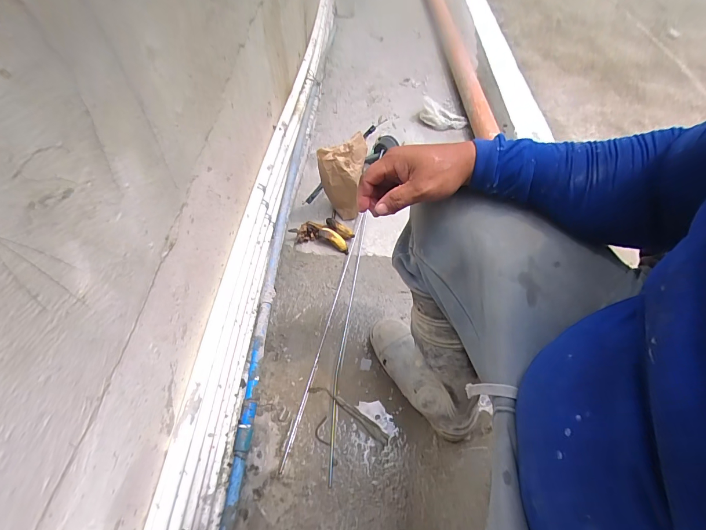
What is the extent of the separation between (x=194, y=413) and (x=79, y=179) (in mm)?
332

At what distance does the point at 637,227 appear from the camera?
0.36 m

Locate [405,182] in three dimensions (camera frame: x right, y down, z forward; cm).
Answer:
(6.2, -9.7, 39.7)

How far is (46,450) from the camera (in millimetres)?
260

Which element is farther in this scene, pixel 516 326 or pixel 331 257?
pixel 331 257

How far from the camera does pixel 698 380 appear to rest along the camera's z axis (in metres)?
0.18

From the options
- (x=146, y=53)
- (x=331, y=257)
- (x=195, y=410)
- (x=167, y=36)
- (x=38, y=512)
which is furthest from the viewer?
(x=331, y=257)

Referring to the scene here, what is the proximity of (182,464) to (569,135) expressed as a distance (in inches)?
86.28

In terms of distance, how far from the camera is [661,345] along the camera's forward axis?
20.2 centimetres

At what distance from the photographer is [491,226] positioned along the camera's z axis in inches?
16.27

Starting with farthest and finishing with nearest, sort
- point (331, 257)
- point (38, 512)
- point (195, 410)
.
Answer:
point (331, 257), point (195, 410), point (38, 512)

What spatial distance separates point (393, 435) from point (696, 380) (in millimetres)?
596

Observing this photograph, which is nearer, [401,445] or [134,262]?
[134,262]

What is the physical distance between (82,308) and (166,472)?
0.845 feet

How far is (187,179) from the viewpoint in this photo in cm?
44.6

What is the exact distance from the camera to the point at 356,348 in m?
0.79

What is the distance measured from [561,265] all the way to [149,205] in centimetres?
47.2

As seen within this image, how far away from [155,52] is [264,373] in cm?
61.6

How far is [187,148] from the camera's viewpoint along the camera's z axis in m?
0.44

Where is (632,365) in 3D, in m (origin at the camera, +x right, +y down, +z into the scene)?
(0.180, 0.064, 0.217)

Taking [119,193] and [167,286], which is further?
[167,286]

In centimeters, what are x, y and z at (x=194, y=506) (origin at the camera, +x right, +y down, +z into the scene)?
(-22.0, 33.4, 46.6)

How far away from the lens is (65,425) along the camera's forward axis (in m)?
0.28
